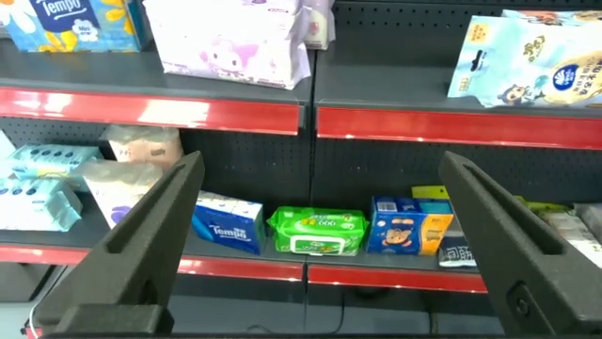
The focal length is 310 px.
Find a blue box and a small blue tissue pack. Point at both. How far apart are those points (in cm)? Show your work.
Blue box: pixel (410, 220), depth ≈ 62.1 cm
Small blue tissue pack: pixel (40, 201), depth ≈ 65.1 cm
Difference in the image plane ≈ 76.7 cm
Depth difference = 65.1 - 62.1 = 3.0 cm
Straight-line distance = sqrt(difference in the image plane^2 + depth difference^2) = sqrt(76.7^2 + 3.0^2) = 76.8 cm
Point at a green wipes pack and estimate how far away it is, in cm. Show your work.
Position in the image: (316, 231)
Opposite edges: (274, 228), (363, 234)
Size in the image = sqrt((363 - 274)^2 + (234 - 228)^2) = 89 px
Actual size ≈ 18.0 cm
Depth = focal length * actual size / size in the image = 310 * 18.0 / 89 = 62.7 cm
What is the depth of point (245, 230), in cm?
60.6
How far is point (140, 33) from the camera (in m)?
0.500
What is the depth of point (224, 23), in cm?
37.8
